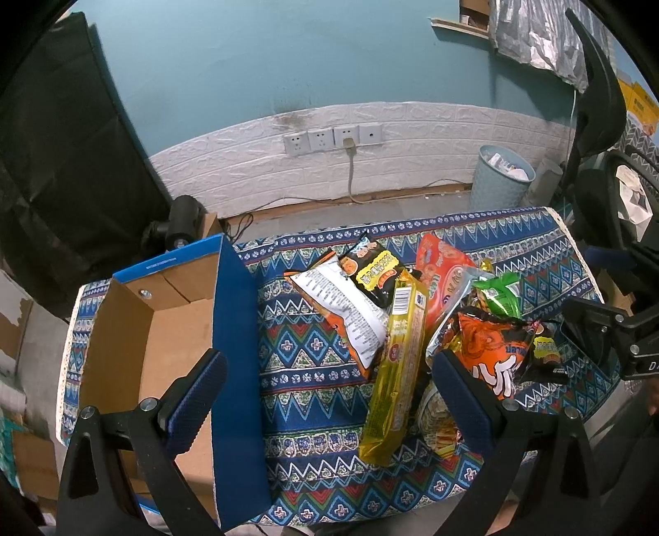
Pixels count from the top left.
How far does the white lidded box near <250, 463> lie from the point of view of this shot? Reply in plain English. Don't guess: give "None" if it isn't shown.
None
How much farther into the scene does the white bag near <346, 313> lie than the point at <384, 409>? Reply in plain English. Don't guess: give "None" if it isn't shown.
by 5.5 centimeters
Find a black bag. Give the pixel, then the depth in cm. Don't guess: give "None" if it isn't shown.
<373, 272>, 32.8 centimeters
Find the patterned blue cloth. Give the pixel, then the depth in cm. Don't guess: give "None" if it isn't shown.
<305, 363>, 28.9 centimeters
